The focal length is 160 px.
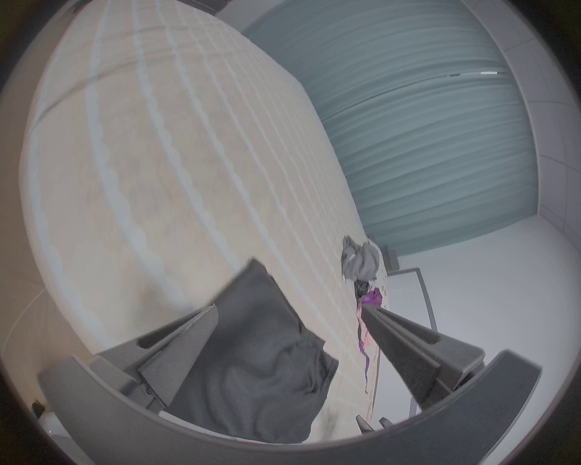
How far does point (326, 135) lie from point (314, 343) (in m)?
1.279

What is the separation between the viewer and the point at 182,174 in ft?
0.499

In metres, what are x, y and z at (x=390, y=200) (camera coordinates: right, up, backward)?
(1.037, 0.336, -1.428)

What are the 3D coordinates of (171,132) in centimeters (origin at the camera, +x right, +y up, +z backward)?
(-14.5, 12.3, -14.3)

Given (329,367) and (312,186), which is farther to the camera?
(312,186)

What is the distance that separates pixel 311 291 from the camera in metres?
0.326

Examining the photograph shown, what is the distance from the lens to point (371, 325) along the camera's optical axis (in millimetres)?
78

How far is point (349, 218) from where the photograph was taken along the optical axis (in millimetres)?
888

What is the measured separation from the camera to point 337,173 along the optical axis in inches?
37.05

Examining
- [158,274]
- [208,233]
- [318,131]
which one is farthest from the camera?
[318,131]

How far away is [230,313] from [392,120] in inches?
69.08

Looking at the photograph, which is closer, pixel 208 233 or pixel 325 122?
pixel 208 233

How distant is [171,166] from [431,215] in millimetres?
1990

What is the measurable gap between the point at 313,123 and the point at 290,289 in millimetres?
937

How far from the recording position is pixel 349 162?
142.8 cm

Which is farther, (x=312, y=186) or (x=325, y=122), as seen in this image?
(x=325, y=122)

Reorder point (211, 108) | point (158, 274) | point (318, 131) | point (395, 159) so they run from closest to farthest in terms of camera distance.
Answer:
1. point (158, 274)
2. point (211, 108)
3. point (318, 131)
4. point (395, 159)

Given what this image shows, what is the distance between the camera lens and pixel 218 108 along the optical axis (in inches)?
8.40

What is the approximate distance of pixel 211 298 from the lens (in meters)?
0.152

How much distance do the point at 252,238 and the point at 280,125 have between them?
36.1cm

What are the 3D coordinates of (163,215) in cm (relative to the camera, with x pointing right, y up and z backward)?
(-12.4, 1.7, -12.9)

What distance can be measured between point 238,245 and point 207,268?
0.054 metres

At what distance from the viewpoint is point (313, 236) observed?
0.400 metres
